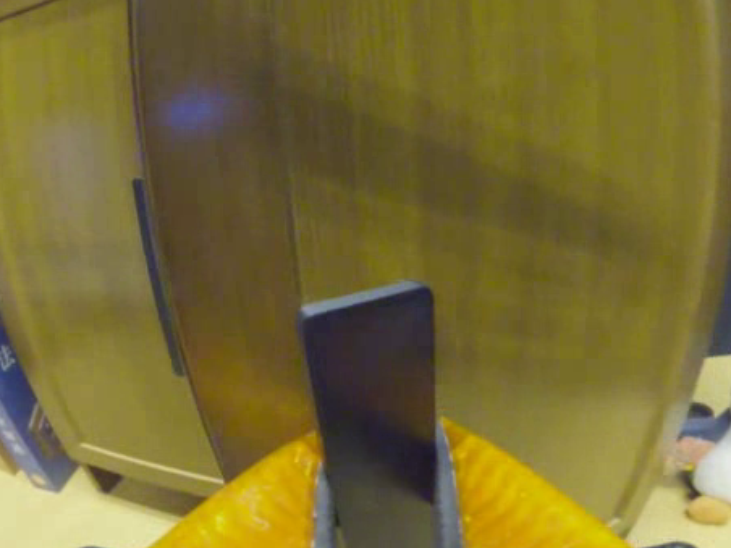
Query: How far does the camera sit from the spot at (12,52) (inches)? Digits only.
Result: 10.9
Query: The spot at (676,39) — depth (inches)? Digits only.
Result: 7.8
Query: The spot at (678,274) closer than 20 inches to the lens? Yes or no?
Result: Yes.
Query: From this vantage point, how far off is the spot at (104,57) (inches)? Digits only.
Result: 10.6
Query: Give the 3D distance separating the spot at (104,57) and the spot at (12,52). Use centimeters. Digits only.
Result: 9.4
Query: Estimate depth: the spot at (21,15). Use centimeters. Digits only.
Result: 26.3
